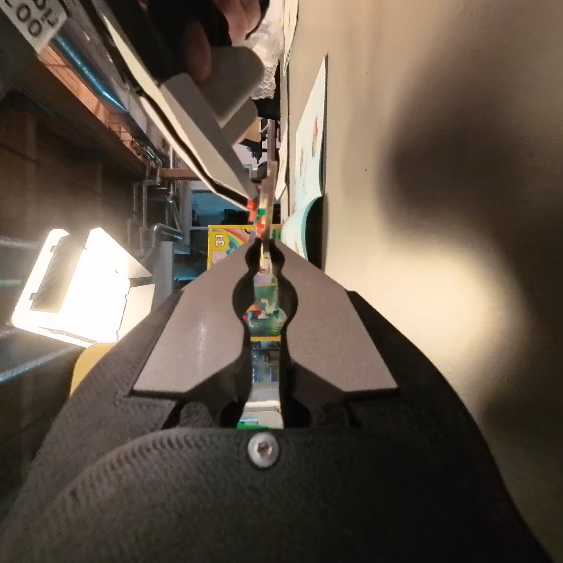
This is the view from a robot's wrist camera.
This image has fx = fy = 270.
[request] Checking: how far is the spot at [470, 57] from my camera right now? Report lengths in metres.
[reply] 0.08
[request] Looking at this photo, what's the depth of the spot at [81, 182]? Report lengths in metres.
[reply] 3.63
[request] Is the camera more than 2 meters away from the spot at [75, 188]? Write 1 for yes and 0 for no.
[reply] 1
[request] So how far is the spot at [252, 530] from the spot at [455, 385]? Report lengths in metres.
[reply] 0.08
